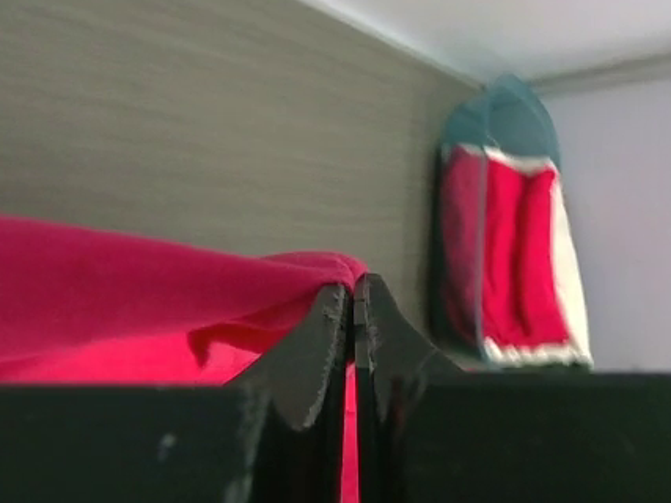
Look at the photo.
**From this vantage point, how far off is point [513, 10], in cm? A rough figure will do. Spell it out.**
fifty-nine centimetres

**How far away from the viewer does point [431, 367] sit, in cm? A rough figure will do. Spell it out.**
nine centimetres

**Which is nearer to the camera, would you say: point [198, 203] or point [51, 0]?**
point [51, 0]

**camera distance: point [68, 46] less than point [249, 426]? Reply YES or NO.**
NO

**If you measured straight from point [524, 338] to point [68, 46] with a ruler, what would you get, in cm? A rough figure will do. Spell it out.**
fifty-six centimetres

